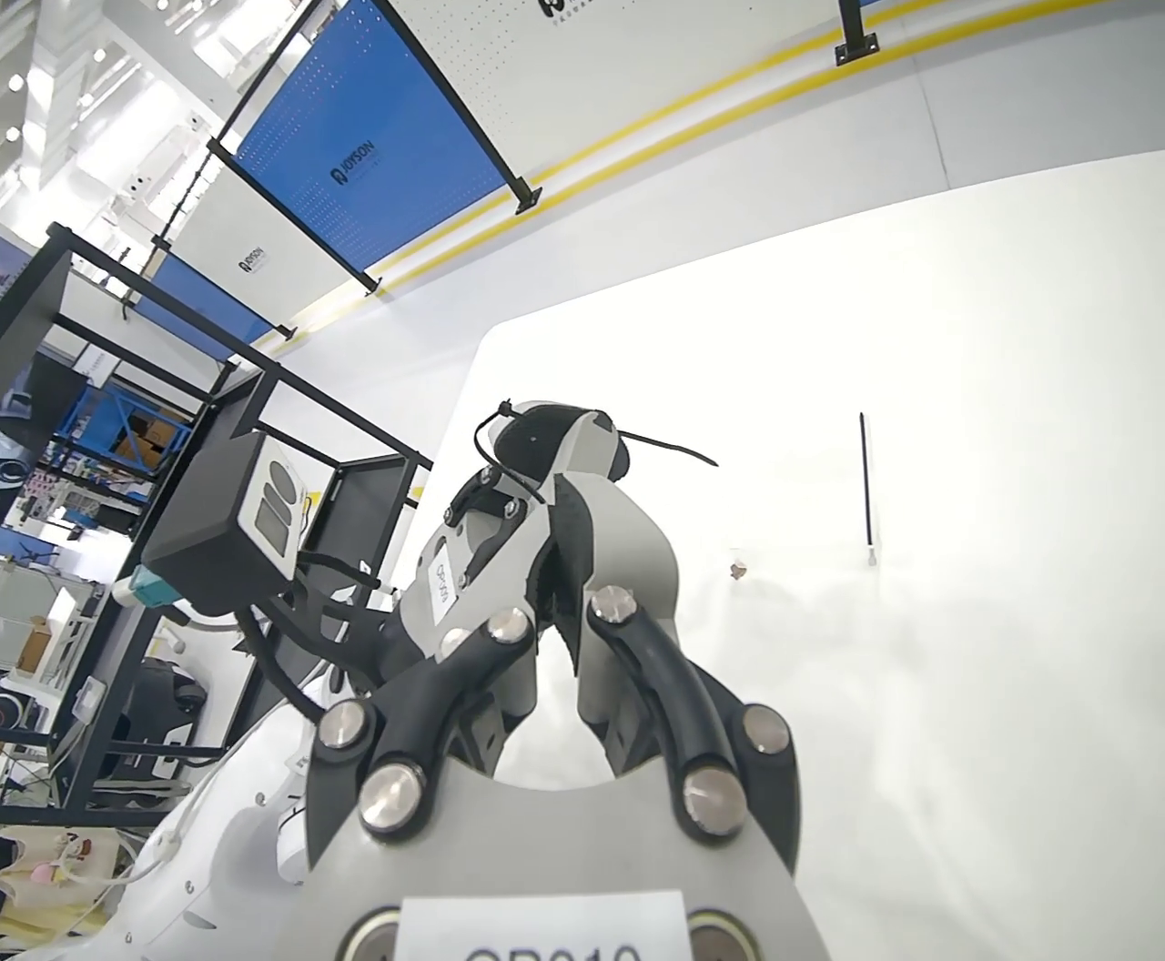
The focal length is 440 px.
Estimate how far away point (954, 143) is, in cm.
113.4
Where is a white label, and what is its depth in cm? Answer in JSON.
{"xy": [644, 925], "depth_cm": 4.5}
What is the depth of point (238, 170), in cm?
252.4
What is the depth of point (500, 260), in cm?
248.8
